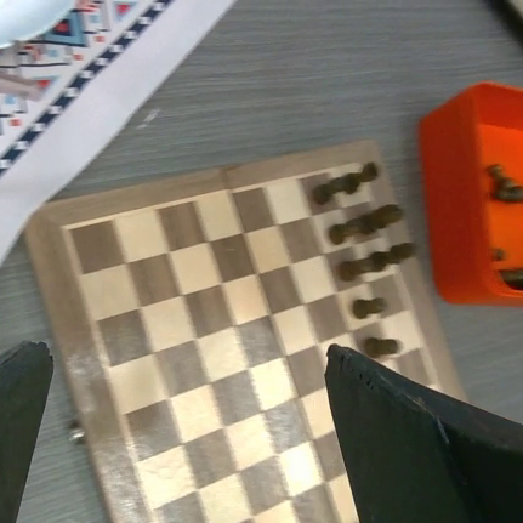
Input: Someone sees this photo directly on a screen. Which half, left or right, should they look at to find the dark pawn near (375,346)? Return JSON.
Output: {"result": "right"}
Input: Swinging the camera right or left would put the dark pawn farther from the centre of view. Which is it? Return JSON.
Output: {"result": "left"}
